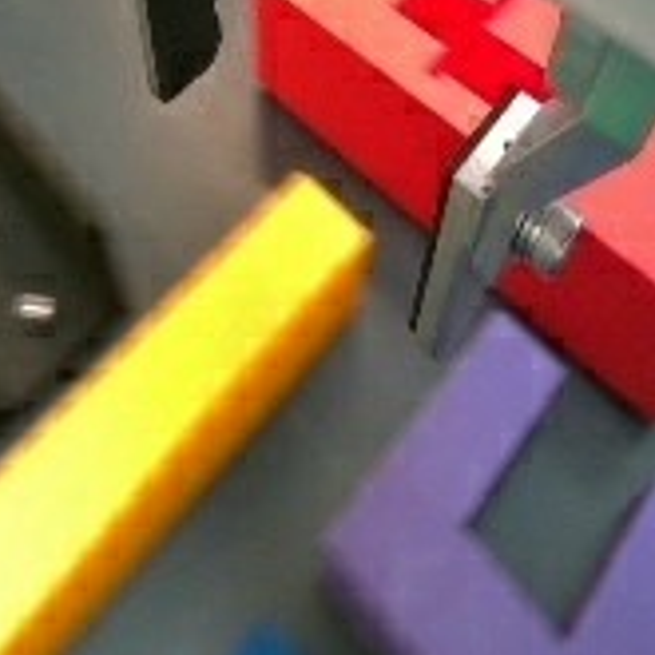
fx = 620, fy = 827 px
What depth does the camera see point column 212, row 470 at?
240 millimeters
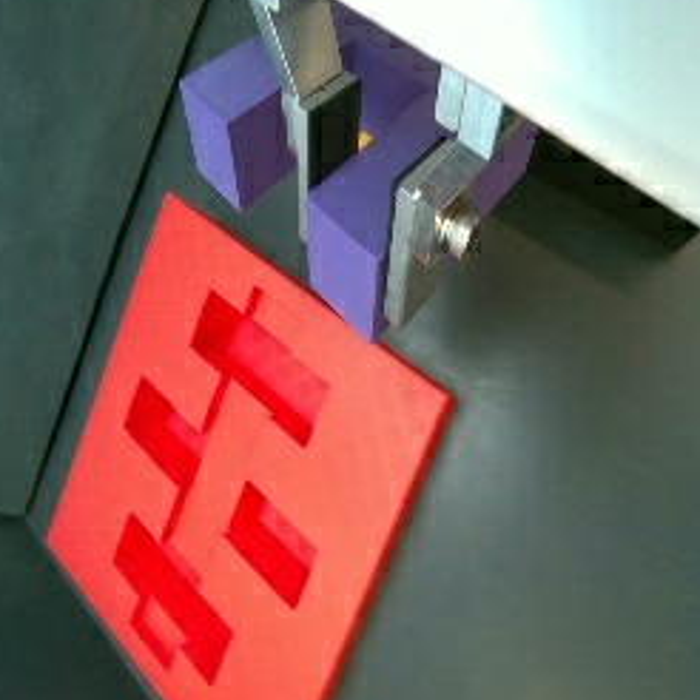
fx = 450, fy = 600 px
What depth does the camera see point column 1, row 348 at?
381 millimeters
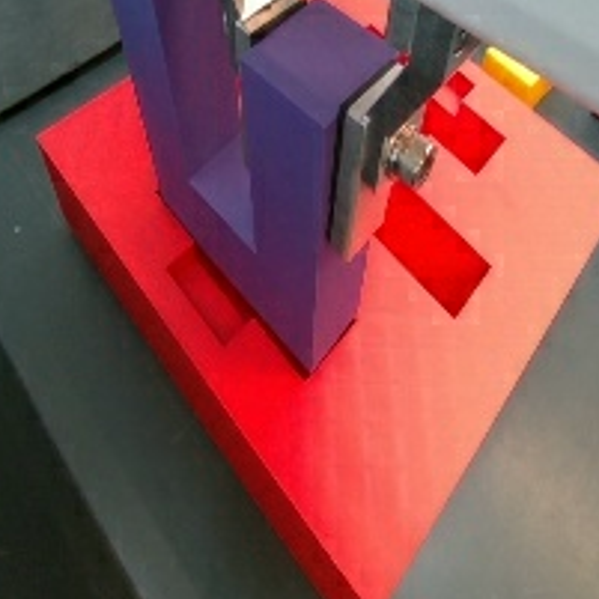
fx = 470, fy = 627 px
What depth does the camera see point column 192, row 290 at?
216 millimeters
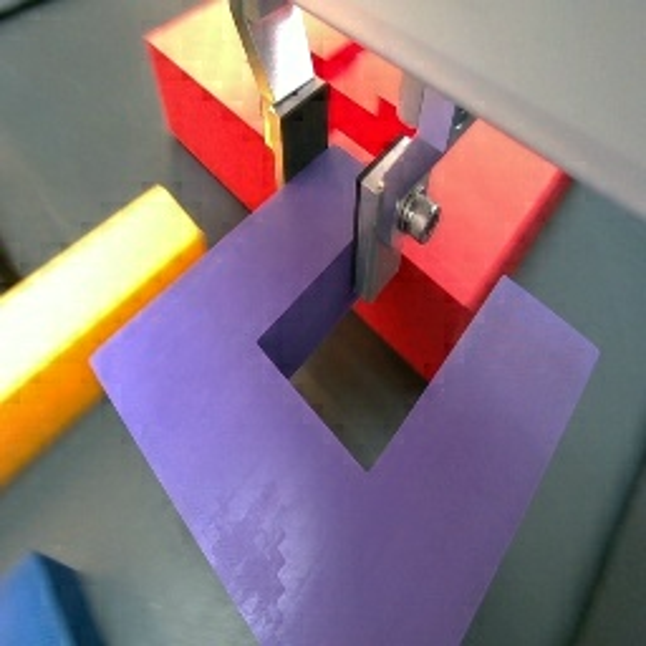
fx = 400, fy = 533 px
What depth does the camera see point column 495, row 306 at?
127 millimeters
